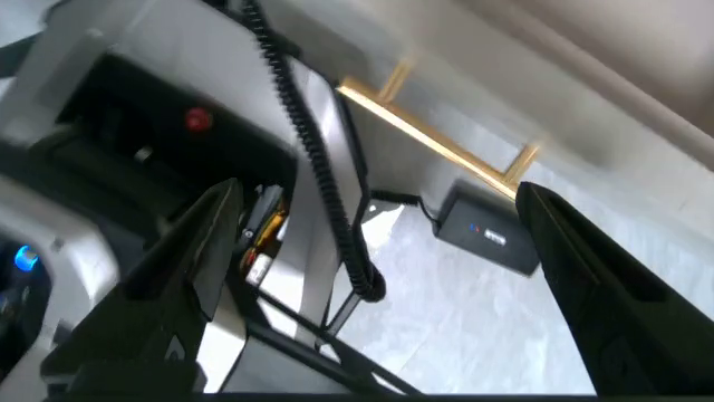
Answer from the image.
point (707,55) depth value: 0.259 m.
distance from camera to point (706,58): 0.259 m.
